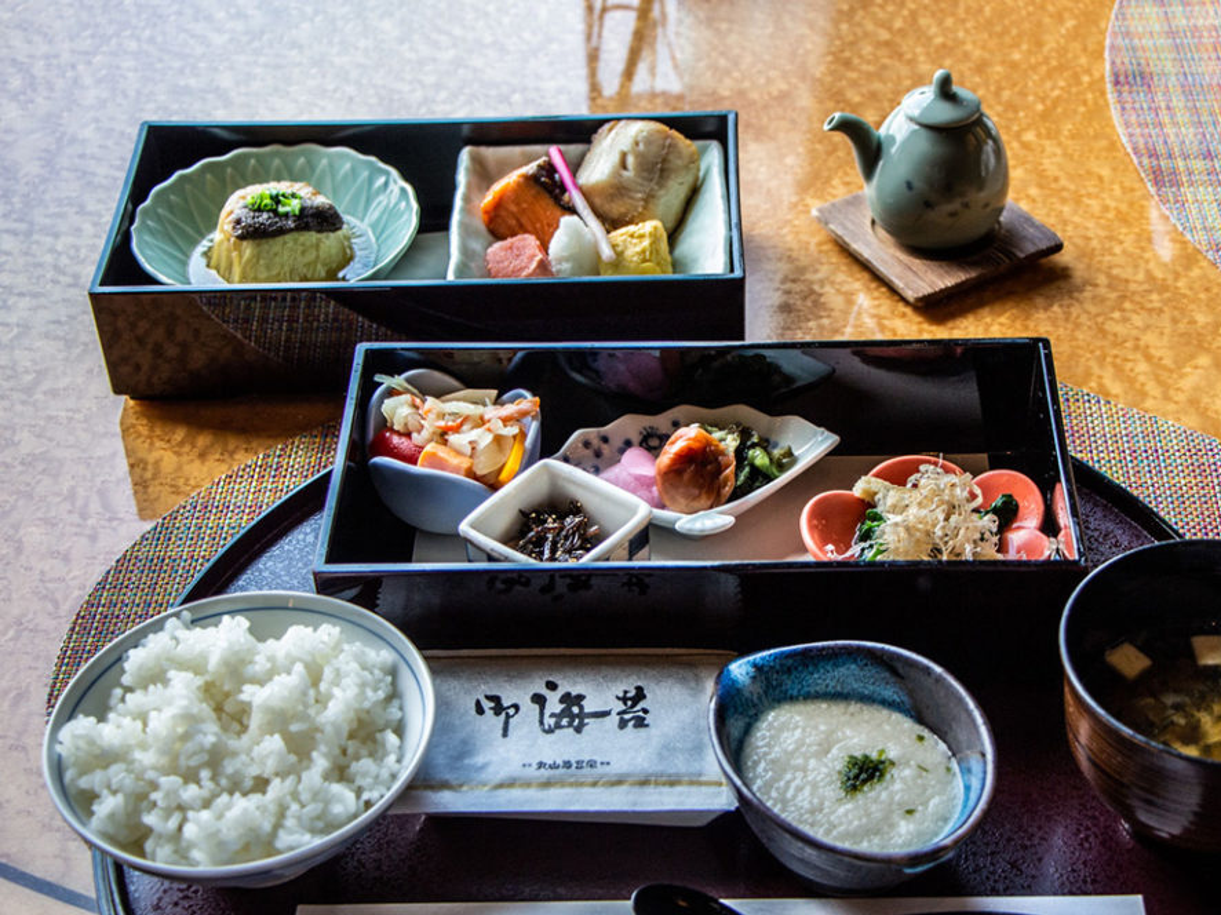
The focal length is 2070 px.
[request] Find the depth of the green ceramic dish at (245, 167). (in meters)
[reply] 0.895 metres.
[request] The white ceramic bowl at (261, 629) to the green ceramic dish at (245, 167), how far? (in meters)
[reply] 0.335 metres.
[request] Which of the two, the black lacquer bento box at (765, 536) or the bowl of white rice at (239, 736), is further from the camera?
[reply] The black lacquer bento box.
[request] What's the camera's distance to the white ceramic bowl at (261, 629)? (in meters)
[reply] 0.619 metres.
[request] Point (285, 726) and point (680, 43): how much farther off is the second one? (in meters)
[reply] 0.485 metres.
